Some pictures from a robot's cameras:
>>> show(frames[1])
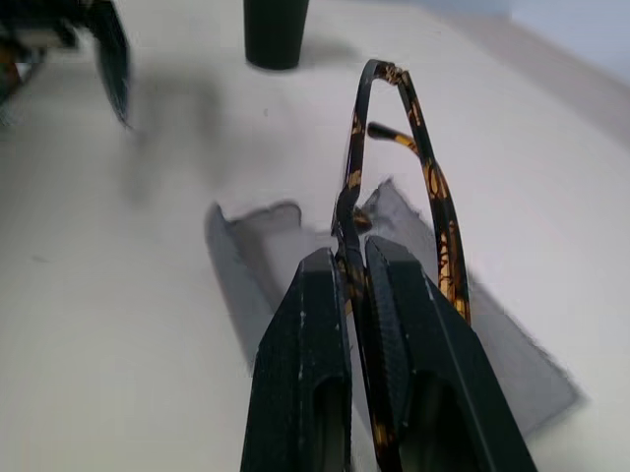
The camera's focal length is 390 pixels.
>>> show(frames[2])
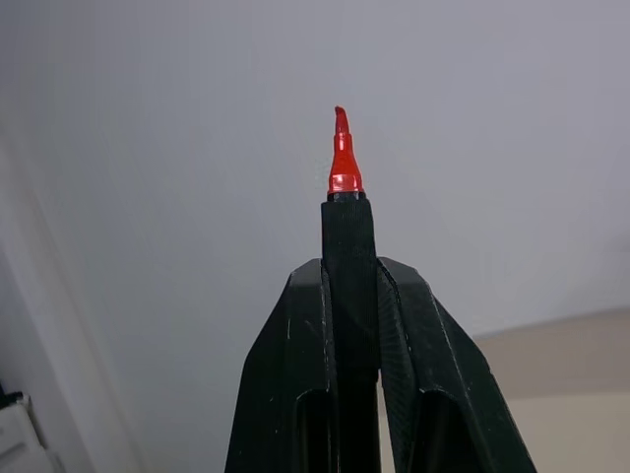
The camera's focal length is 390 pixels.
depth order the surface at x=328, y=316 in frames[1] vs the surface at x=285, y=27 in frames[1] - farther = surface at x=285, y=27 in frames[1]
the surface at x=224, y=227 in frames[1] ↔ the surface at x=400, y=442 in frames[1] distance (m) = 0.19
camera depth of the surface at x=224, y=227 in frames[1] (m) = 0.24
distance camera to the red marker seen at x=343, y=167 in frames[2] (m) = 0.11
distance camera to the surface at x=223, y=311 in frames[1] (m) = 0.20
